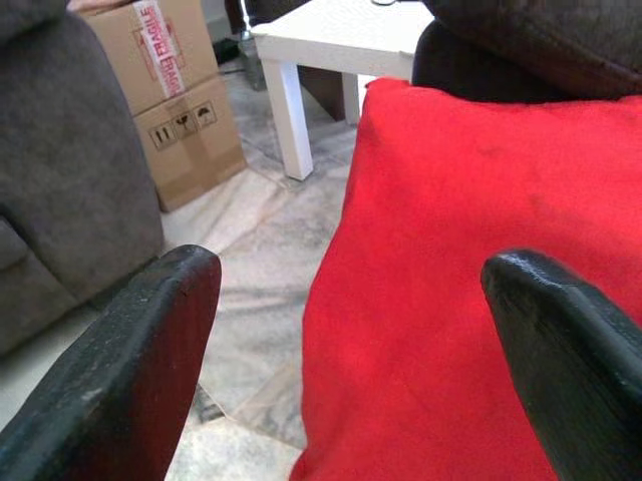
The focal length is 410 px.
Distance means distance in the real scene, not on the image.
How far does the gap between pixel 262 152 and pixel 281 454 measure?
0.74 m

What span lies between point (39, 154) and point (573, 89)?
607mm

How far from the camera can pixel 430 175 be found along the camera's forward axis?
28.4cm

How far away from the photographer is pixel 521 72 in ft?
0.94

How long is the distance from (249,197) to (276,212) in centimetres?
9.1

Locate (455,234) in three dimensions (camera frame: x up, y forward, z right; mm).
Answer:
(3, 267, 88)

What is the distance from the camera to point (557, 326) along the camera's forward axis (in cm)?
7.1

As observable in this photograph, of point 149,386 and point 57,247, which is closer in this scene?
point 149,386

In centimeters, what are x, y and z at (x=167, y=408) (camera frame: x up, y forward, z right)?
(-2.9, 6.9, -2.6)

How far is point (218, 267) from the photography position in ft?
0.33

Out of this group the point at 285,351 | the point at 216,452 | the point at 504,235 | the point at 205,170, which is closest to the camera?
the point at 504,235

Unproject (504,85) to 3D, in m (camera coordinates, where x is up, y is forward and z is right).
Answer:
(0.115, 0.303, 0.136)

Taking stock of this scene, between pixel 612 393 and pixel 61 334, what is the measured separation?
86.3 centimetres

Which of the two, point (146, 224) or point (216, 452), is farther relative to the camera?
point (146, 224)

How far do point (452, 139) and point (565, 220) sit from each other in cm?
9.0

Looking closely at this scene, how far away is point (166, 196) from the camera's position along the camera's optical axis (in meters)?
0.91

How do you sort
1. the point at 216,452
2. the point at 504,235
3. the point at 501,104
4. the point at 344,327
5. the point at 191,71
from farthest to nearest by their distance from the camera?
the point at 191,71, the point at 216,452, the point at 344,327, the point at 501,104, the point at 504,235

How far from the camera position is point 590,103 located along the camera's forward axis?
0.26 meters

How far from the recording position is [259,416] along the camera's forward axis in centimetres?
61.2

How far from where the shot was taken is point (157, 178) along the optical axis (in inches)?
34.70

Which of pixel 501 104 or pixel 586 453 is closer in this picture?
pixel 586 453

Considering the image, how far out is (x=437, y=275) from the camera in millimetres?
275
